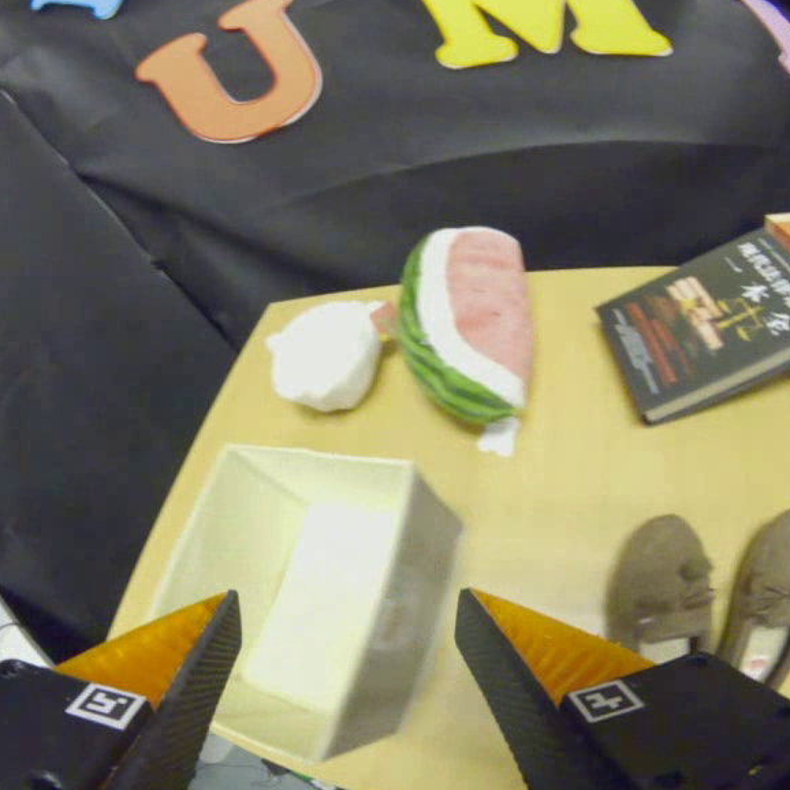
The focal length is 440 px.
Quick one: is the watermelon-slice plush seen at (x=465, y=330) closer to the lens than the brown shoe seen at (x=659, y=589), or farther? Farther.
Using the storage box seen at (x=320, y=530) as the baseline, is the brown shoe farther from the camera or closer to it? Closer.
right or left: where does the storage box seen at (x=320, y=530) have to go to get to the watermelon-slice plush? Right.
Is the watermelon-slice plush less than 8 cm in width? Answer yes or no. No.
Direction check: does moving the watermelon-slice plush to the brown shoe mean going left or right in the image? Right.
